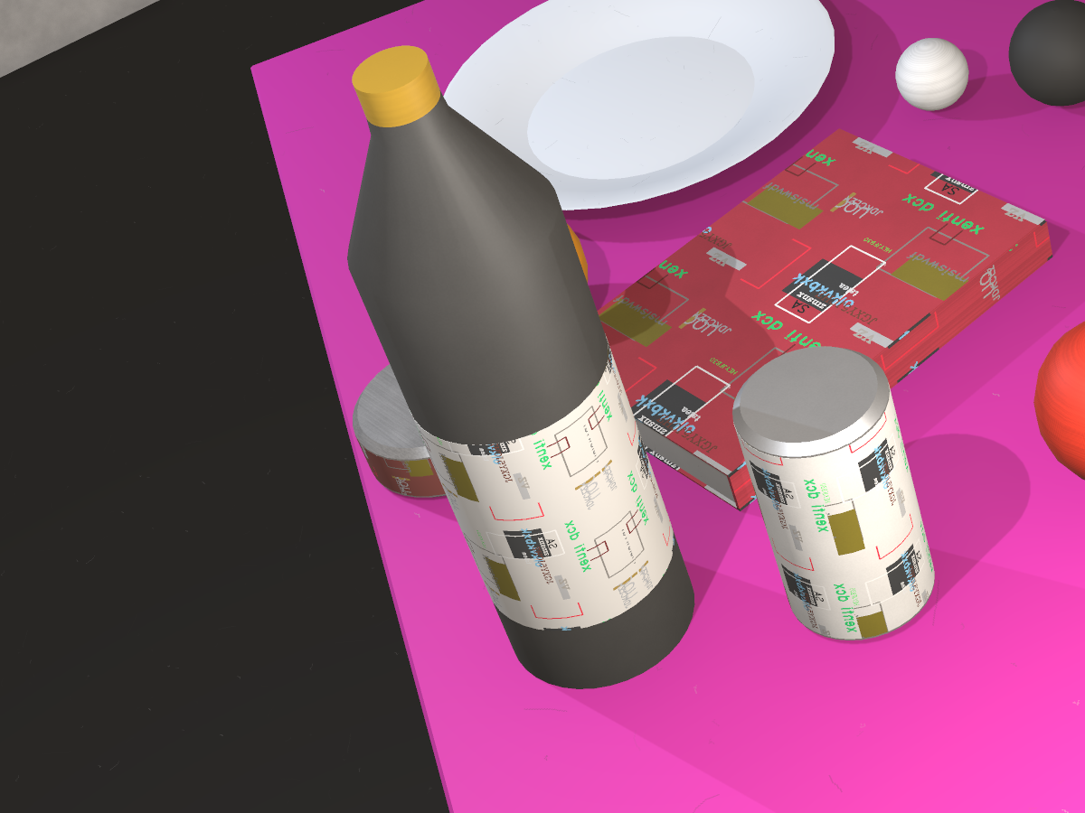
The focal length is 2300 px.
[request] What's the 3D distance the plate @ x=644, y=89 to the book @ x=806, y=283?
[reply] 10 in
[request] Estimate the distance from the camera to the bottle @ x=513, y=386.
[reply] 36 in
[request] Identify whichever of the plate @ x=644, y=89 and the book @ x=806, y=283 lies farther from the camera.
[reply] the plate
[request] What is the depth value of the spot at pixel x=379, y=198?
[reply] 35 in
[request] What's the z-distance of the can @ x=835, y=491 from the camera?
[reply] 37 in
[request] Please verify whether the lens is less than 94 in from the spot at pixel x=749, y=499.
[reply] yes
